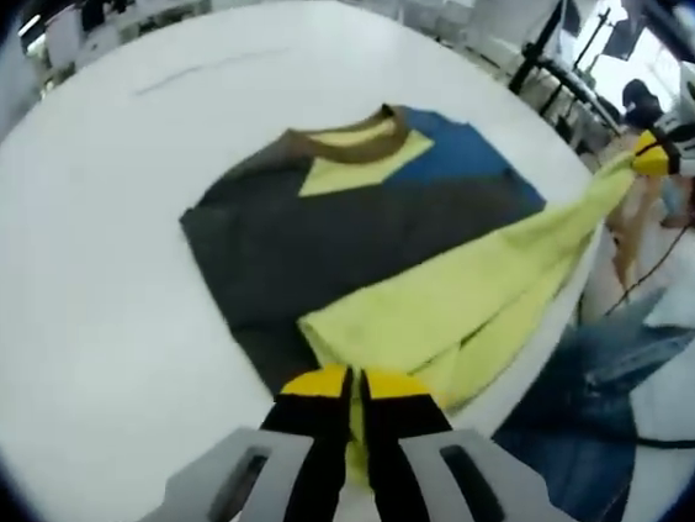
1. Give me the depth of the spot at pixel (377, 256).
Options: 13.5 inches | 7.1 inches | 3.7 inches
7.1 inches
2. What's the 3D distance the spot at pixel (184, 373) to the spot at pixel (429, 453)?
Options: 9.0 inches | 3.6 inches | 5.7 inches
5.7 inches
3. As seen in the photo, which lies farther from the camera: the spot at pixel (380, 396) or the spot at pixel (170, 323)?
Options: the spot at pixel (380, 396) | the spot at pixel (170, 323)
the spot at pixel (170, 323)
4. I need to know which is nearer the camera, the spot at pixel (429, 453) or the spot at pixel (184, 373).
Options: the spot at pixel (184, 373) | the spot at pixel (429, 453)
the spot at pixel (429, 453)
5. Please determine how far apart the spot at pixel (322, 277) and the spot at pixel (377, 256) are.
Options: 1.6 inches | 1.0 inches
1.6 inches
6. Range to the spot at pixel (322, 277)?
Options: 13.3 inches | 6.5 inches
6.5 inches
7. Give me the range from the camera to the spot at pixel (454, 401).
Options: 5.4 inches | 10.7 inches
5.4 inches
8. How far is the spot at pixel (380, 396) located from the spot at pixel (170, 323)?
Options: 10.2 inches | 5.4 inches
5.4 inches
